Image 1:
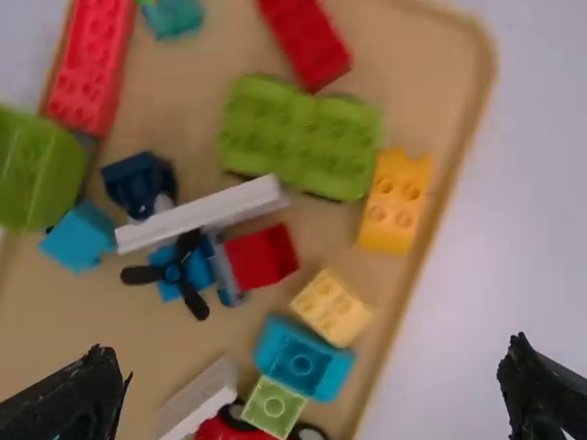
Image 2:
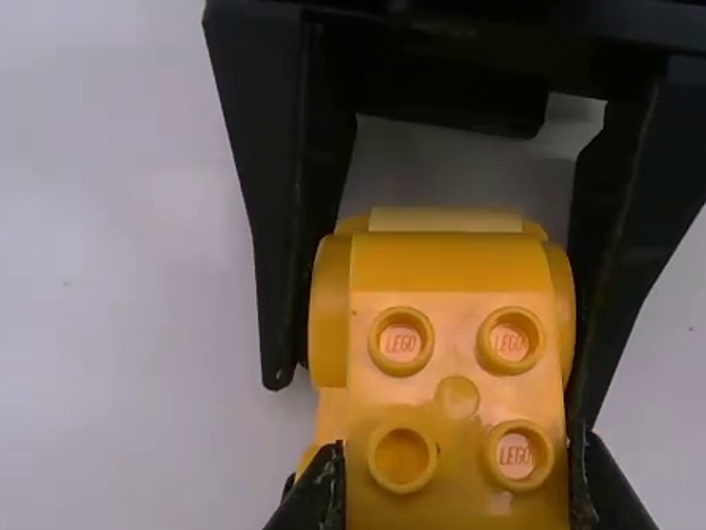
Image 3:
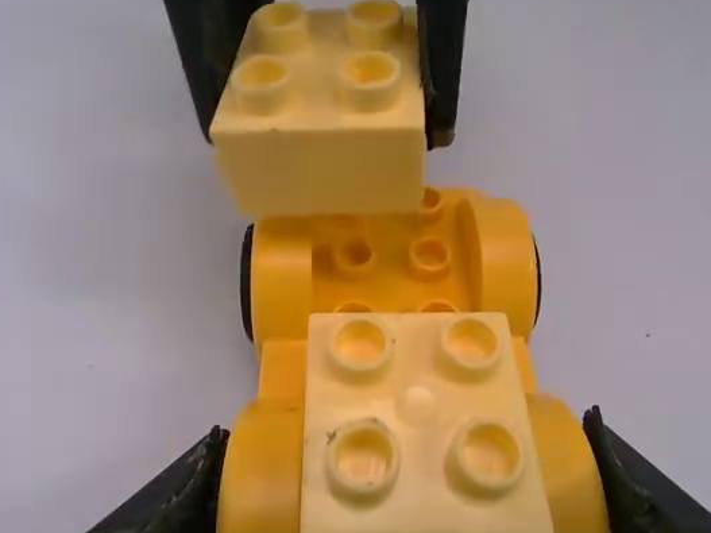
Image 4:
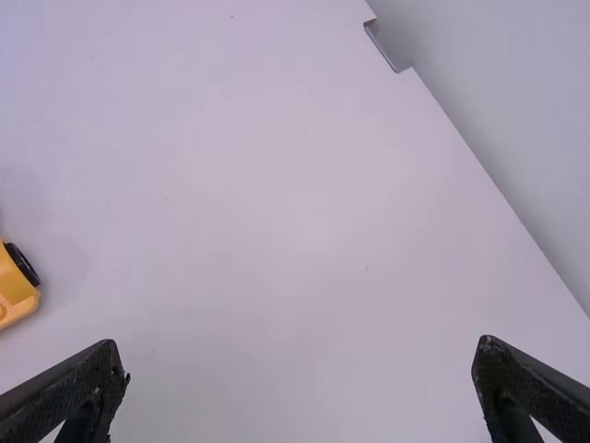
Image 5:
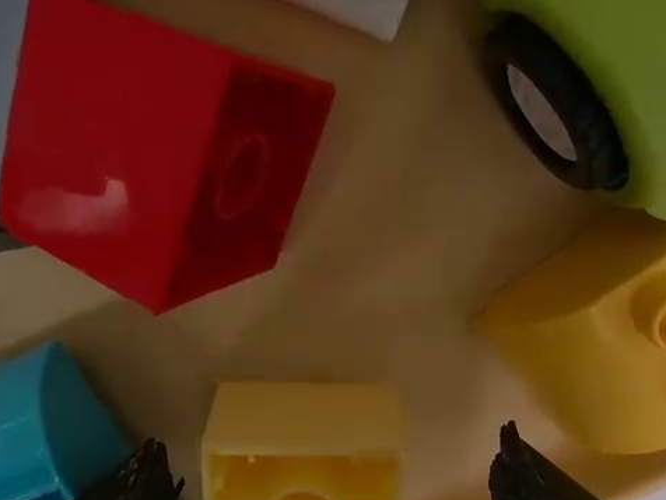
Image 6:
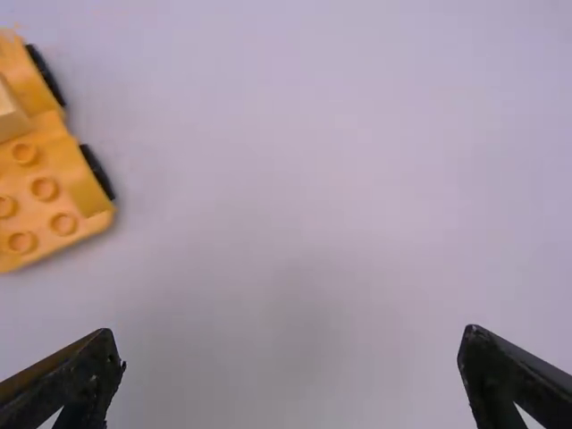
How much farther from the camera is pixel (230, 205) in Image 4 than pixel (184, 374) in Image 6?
9.6 centimeters
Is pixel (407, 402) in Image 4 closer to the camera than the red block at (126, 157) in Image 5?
no
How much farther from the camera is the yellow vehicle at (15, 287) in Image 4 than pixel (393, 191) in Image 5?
7.8 centimeters
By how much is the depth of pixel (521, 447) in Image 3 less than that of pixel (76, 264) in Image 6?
9.3 centimeters
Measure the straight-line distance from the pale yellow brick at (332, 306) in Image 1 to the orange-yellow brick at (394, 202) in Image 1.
7.5 centimeters
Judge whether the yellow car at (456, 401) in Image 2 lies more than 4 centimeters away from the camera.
yes
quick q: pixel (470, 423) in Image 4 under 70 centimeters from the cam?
yes
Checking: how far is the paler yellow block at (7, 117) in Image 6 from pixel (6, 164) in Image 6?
2.1 centimeters
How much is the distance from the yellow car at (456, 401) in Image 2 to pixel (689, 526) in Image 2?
8.5 centimeters
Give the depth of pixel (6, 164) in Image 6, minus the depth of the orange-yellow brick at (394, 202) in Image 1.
-9.5 centimeters
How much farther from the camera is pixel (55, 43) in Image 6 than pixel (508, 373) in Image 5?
6.1 centimeters
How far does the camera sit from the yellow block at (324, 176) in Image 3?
8.6 centimeters
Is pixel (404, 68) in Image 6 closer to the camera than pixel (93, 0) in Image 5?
no
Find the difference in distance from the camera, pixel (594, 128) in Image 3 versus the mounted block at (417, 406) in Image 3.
10.3 centimeters
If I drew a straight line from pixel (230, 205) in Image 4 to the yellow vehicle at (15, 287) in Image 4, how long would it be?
13.2 centimeters
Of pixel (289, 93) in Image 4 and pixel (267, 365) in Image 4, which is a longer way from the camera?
pixel (289, 93) in Image 4
